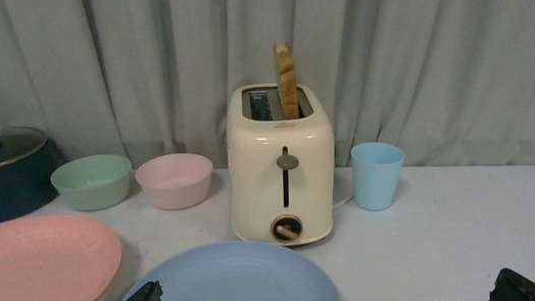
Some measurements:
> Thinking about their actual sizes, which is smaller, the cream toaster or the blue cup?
the blue cup
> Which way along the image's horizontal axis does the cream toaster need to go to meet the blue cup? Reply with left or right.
right
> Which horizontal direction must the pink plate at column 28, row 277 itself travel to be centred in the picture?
right
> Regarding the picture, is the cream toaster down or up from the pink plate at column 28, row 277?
up
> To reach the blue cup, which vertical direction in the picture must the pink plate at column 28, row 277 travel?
up
